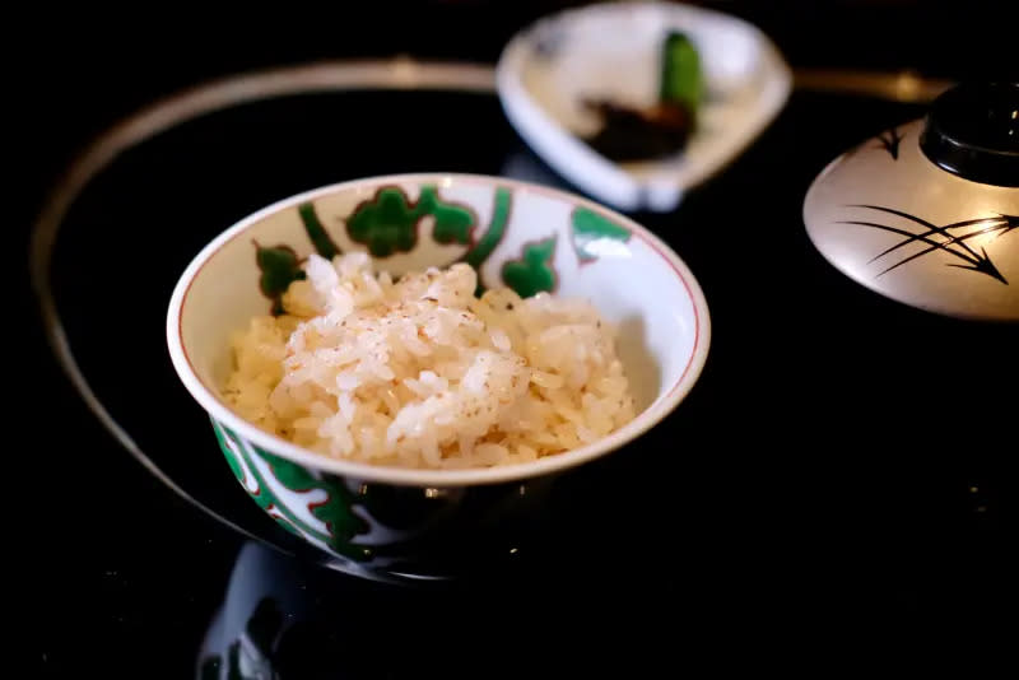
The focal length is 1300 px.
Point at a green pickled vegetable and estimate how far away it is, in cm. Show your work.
Position in the image: (680, 73)
Opposite edges: (675, 32), (691, 113)
Size in pixels = √((691 - 675)² + (113 - 32)²) = 83 px
Actual size ≈ 2.9 cm
Depth = focal length · actual size / size in pixels = 1300 · 2.9 / 83 = 45.4 cm
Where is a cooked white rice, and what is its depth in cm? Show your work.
Position in the image: (426, 368)
Opposite edges: (235, 357), (628, 387)
Size in pixels = √((628 - 235)² + (387 - 357)²) = 394 px
Actual size ≈ 8.4 cm
Depth = focal length · actual size / size in pixels = 1300 · 8.4 / 394 = 27.7 cm
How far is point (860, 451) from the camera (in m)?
0.276
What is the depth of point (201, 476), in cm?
28.9
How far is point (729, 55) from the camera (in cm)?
47.4
